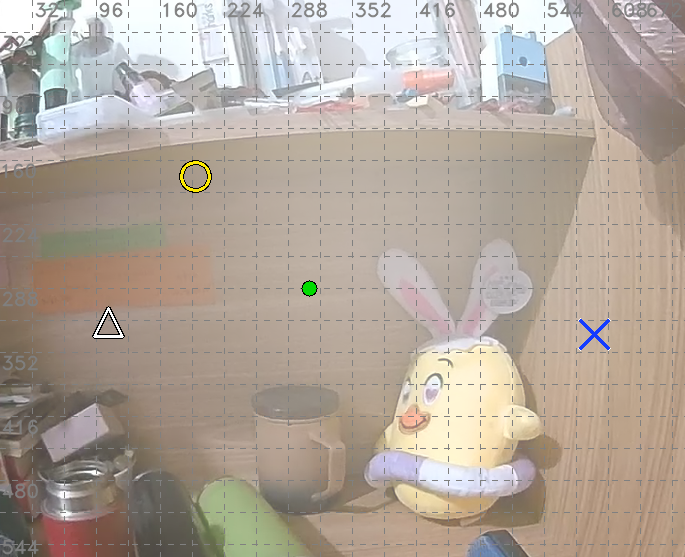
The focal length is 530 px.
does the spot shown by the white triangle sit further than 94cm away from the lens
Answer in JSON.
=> {"value": false}
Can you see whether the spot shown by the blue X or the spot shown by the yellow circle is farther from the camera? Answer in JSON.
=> {"value": "spot shown by the yellow circle"}
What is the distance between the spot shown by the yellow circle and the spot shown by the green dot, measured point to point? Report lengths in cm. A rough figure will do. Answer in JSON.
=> {"value_cm": 17}
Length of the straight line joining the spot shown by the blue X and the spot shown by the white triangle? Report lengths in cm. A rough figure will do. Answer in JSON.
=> {"value_cm": 49}
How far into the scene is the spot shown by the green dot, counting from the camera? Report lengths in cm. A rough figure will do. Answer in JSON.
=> {"value_cm": 58}
